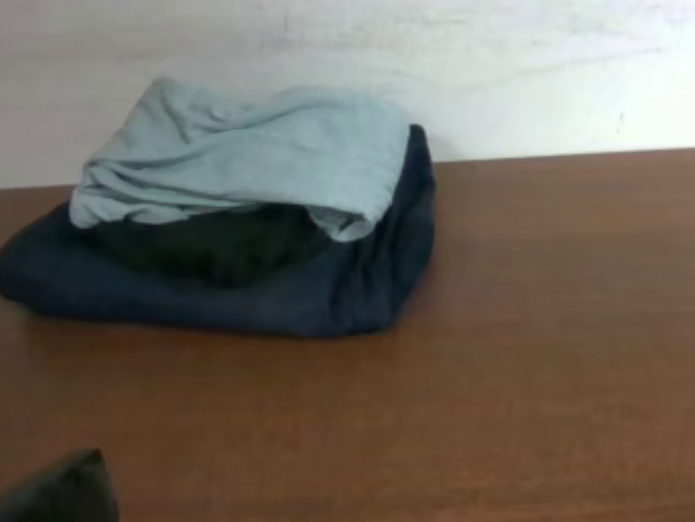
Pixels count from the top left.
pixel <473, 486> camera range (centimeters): 29.6
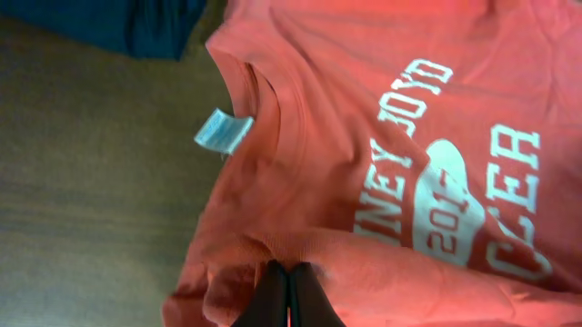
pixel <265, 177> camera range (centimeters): 23.9
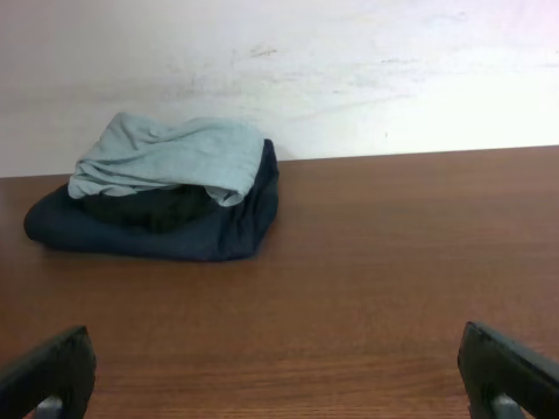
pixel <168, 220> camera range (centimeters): 40.3
